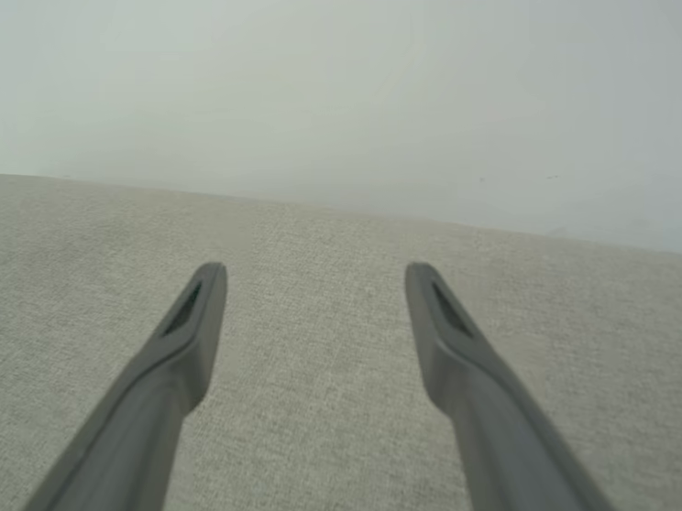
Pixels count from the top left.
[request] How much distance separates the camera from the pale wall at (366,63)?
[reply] 48.2 cm.
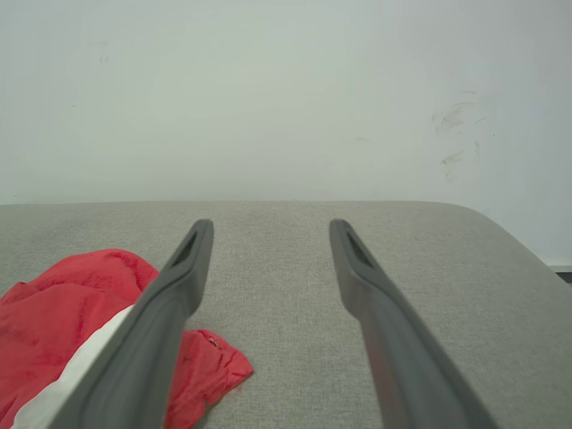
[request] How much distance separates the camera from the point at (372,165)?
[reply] 67.2 cm.
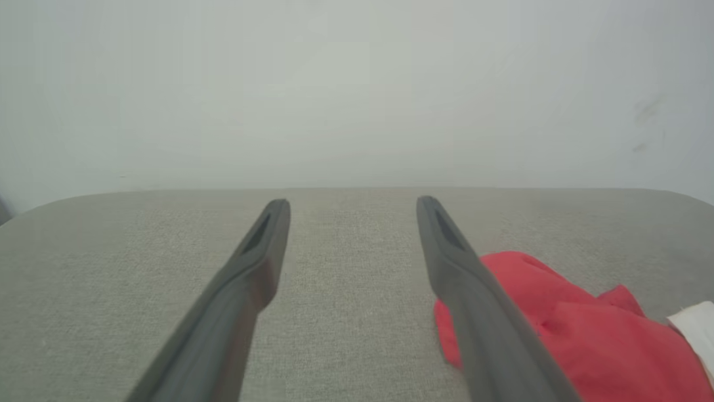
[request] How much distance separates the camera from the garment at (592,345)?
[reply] 18.3 cm.
